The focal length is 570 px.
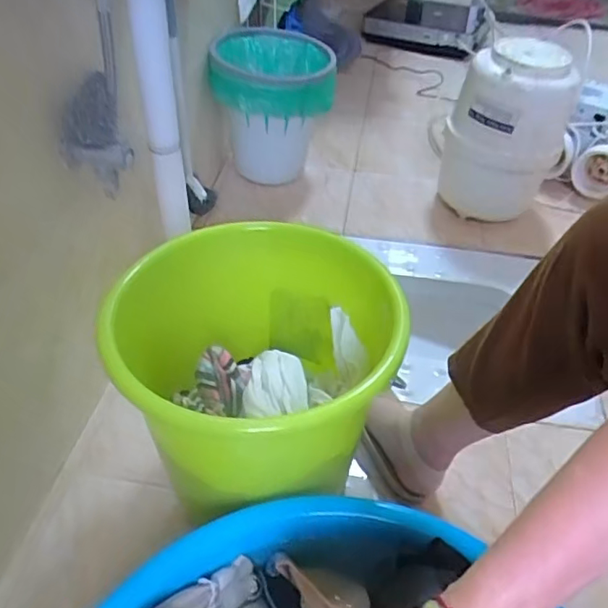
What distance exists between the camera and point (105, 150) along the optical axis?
69.1cm

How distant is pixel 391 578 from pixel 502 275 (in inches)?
28.94

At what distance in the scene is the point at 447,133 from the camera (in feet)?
3.896

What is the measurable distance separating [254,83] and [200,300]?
55.4cm

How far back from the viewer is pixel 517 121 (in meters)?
1.039

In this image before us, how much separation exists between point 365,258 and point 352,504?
0.286 m

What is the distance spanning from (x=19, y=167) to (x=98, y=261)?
0.561 ft

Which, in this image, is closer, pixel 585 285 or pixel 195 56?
pixel 585 285

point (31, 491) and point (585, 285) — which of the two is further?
point (31, 491)

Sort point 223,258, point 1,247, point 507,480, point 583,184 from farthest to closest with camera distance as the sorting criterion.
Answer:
point 583,184 → point 507,480 → point 223,258 → point 1,247

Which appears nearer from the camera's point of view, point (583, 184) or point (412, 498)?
point (412, 498)

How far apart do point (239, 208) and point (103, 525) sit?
32.80 inches

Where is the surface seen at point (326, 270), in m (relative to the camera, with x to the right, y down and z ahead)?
(0.028, -0.043, 0.722)

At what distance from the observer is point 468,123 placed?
1128 millimetres

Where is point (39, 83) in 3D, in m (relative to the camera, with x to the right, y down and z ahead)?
(-0.293, -0.244, 0.628)

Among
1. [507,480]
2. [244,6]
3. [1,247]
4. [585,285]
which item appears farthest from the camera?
[244,6]

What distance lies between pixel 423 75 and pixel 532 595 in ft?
5.933

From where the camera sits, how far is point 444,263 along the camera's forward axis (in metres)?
1.154

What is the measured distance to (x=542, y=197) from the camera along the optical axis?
1314 millimetres

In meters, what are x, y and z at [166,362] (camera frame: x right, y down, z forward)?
(-0.184, 0.079, 0.763)

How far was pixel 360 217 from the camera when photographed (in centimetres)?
121.5

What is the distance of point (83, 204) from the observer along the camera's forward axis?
0.720m

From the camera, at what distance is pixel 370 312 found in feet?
2.456
